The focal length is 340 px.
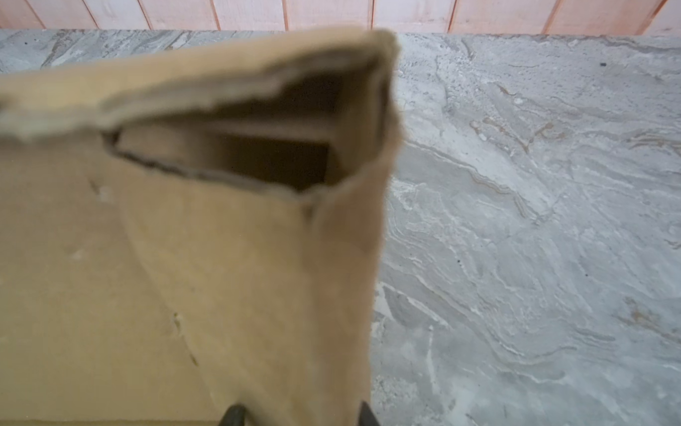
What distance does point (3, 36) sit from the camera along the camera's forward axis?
0.330 metres

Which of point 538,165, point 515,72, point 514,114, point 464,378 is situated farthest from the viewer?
point 515,72

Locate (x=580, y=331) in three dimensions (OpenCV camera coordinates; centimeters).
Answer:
(11.8, 5.6, 18.3)

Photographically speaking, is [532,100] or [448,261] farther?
[532,100]

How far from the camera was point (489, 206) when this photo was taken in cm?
21.9

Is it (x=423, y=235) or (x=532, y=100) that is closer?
(x=423, y=235)

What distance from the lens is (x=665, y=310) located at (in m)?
0.189

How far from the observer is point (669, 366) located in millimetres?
176

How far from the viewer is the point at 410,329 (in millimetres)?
182

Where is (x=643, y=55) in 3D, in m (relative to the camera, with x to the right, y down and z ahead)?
(0.213, -0.104, 0.279)

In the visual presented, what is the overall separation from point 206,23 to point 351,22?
0.458 ft

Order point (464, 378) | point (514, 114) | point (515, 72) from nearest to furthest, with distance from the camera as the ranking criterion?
point (464, 378)
point (514, 114)
point (515, 72)

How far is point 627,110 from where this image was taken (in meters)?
0.254

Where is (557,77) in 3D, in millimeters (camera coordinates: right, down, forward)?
(153, -90, 270)

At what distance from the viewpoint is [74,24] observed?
33.4 centimetres

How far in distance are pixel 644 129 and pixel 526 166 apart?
7.8 centimetres

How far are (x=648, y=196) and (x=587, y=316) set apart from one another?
0.085m

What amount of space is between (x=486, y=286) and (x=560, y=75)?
0.170 meters

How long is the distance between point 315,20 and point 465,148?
0.571 feet

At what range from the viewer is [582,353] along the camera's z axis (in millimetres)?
178

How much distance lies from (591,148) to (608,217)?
0.048 metres

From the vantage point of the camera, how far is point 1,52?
0.316m

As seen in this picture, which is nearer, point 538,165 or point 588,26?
point 538,165
